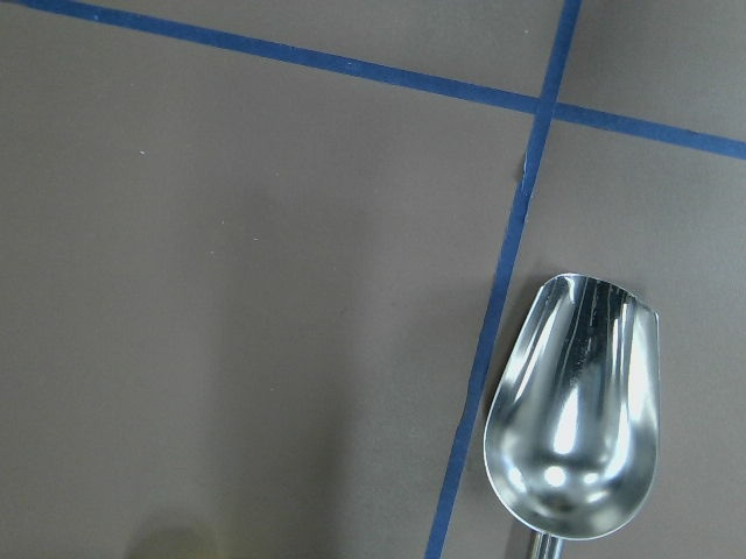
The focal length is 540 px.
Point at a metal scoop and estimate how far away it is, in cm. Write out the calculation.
Pixel: (571, 433)
Endpoints: (488, 416), (657, 416)
Apparent size = 657 - 488 = 169 px
True size: about 9.7 cm
Distance from the camera = focal length * true size / apparent size = 540 * 9.7 / 169 = 31.0 cm
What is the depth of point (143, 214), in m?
0.345
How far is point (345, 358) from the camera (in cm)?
34.3
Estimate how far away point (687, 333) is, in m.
0.329
